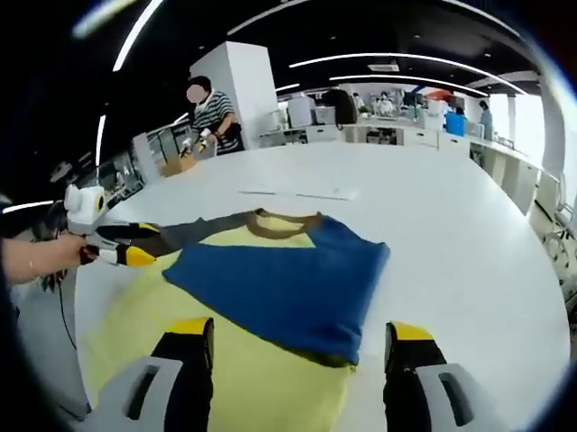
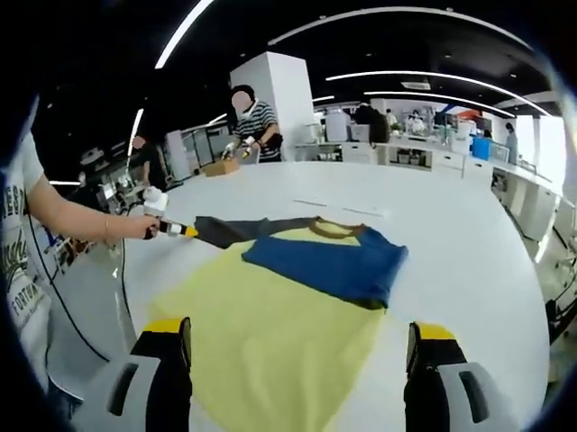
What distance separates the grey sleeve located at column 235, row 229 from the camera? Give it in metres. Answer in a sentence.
The grey sleeve located at column 235, row 229 sits 0.490 m from the camera.
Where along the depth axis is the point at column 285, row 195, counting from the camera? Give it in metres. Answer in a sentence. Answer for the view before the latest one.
The camera is separated from the point at column 285, row 195 by 0.416 m.
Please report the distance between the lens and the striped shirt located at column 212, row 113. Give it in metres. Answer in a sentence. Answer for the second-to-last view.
Looking through the camera, the striped shirt located at column 212, row 113 is about 1.294 m away.
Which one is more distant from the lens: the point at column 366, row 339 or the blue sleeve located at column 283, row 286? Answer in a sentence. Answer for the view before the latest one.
Between the blue sleeve located at column 283, row 286 and the point at column 366, row 339, the one that lies farther from the camera is the blue sleeve located at column 283, row 286.
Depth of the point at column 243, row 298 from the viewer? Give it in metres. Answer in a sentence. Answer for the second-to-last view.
The camera sees the point at column 243, row 298 at a depth of 0.195 m.
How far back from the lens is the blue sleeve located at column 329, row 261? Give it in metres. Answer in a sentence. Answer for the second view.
In camera coordinates, the blue sleeve located at column 329, row 261 has a depth of 0.330 m.
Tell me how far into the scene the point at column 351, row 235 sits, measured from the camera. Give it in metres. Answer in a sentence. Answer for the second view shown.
The distance between the lens and the point at column 351, row 235 is 0.398 m.
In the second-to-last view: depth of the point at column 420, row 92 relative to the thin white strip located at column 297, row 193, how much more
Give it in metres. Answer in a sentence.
The point at column 420, row 92 is more remote from the camera than the thin white strip located at column 297, row 193 by 2.735 m.
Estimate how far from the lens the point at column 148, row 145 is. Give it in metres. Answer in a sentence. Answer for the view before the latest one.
From the lens, the point at column 148, row 145 is about 3.771 m away.
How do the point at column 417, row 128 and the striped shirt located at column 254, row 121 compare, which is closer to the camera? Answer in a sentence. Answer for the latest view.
The nearer to the camera, of the point at column 417, row 128 and the striped shirt located at column 254, row 121, is the striped shirt located at column 254, row 121.
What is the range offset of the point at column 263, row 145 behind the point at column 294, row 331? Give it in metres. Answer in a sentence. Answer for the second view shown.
Relative to the camera, the point at column 263, row 145 is deeper than the point at column 294, row 331 by 1.355 m.
